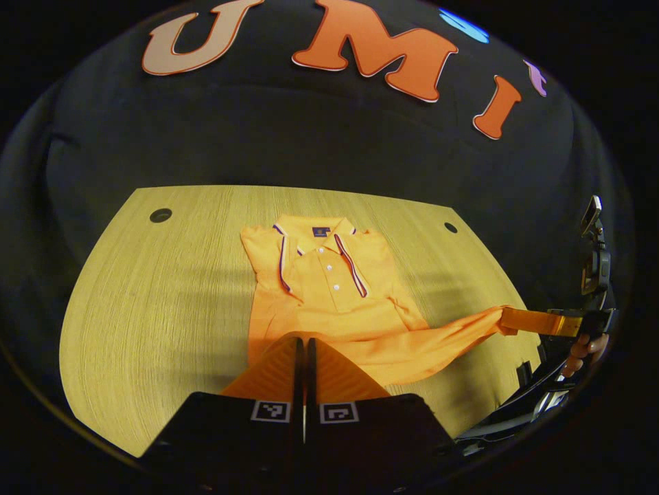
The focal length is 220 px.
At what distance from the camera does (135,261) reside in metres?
0.299

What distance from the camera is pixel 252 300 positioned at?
1.061 feet

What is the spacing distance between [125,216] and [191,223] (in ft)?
0.685

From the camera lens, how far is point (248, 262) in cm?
38.1

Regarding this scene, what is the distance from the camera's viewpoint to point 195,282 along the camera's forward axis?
0.315 meters

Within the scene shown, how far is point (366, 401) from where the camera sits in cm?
6.7

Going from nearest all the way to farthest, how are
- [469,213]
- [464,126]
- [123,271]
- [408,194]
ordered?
[123,271]
[464,126]
[408,194]
[469,213]

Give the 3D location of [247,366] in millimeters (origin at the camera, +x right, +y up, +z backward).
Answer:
(-106, -183, -240)

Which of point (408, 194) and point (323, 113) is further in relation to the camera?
point (408, 194)

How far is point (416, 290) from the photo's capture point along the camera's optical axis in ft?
1.405

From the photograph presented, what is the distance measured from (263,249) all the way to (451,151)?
677 mm

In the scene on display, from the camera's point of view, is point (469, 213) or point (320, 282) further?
point (469, 213)

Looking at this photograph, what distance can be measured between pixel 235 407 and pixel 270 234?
0.403 meters

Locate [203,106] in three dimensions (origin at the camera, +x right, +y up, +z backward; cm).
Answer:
(-28.2, 38.5, -35.0)

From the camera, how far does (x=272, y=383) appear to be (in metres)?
0.084

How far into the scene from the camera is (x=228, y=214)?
47.2 centimetres

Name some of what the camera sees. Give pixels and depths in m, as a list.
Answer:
- orange polo shirt (326,275): 0.392 m
- wooden table (161,295): 0.273 m

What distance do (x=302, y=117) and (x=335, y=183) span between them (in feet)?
0.840
